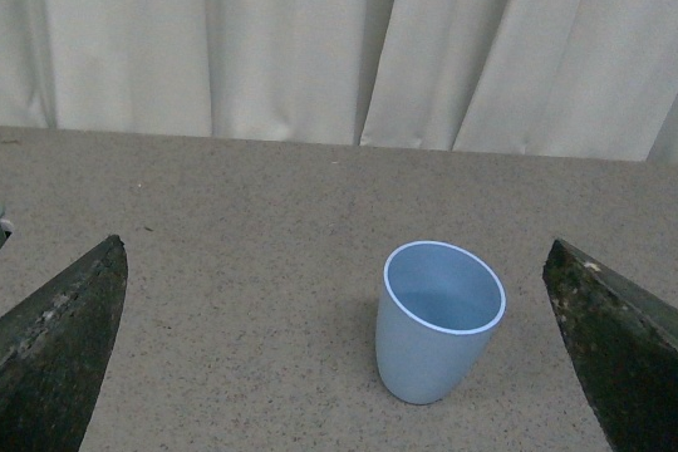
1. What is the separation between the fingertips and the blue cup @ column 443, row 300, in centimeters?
About 30.9 centimeters straight-line.
